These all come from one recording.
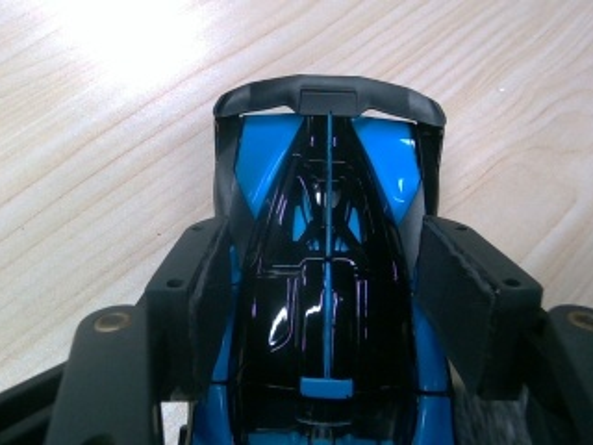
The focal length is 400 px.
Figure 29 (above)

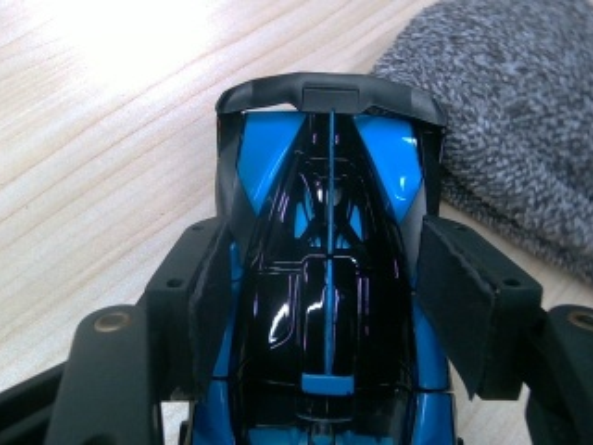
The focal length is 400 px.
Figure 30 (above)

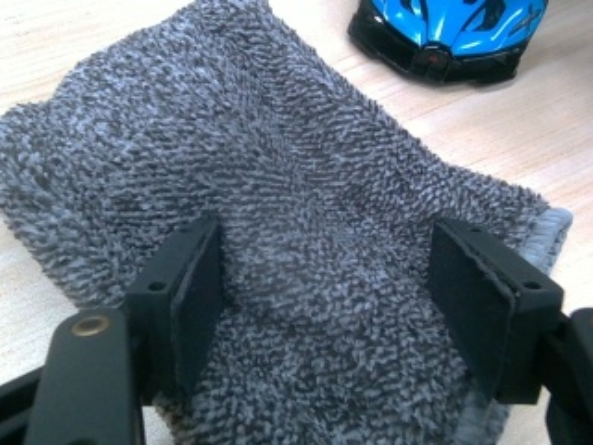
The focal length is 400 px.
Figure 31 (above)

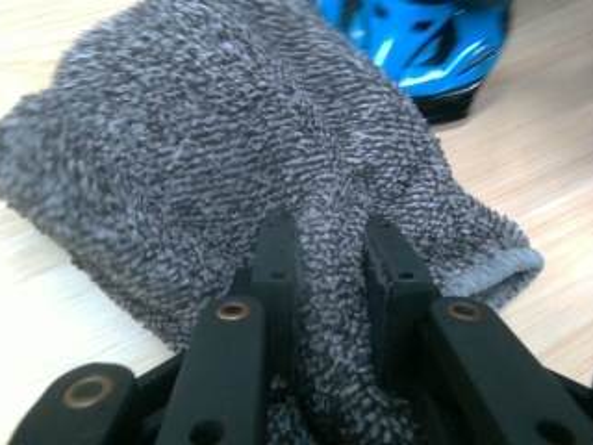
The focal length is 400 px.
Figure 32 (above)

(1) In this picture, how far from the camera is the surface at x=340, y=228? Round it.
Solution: ~9 centimeters
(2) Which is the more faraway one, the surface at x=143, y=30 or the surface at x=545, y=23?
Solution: the surface at x=545, y=23
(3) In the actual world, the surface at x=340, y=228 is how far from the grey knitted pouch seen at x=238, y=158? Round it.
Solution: ~3 centimeters
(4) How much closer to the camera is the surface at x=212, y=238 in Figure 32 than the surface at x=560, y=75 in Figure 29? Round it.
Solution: 9 centimeters
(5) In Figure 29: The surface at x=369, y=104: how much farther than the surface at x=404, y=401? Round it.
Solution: ~2 centimeters
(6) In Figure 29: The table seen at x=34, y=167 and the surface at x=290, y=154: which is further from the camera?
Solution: the table seen at x=34, y=167
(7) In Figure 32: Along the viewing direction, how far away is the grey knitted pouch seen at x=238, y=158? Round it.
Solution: ~9 centimeters
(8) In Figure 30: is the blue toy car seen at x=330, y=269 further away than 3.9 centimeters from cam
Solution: yes
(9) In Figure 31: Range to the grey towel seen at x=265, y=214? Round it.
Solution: ~10 centimeters
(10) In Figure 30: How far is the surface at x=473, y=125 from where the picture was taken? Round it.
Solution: ~11 centimeters
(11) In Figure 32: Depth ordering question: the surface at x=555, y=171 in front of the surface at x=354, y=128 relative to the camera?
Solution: no
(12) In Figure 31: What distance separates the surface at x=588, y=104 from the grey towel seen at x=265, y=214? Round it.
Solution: ~15 centimeters
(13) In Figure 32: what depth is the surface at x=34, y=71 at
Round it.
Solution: ~13 centimeters
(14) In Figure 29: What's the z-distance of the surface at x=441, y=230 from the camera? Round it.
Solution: ~9 centimeters
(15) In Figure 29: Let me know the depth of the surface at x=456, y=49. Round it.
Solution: ~18 centimeters
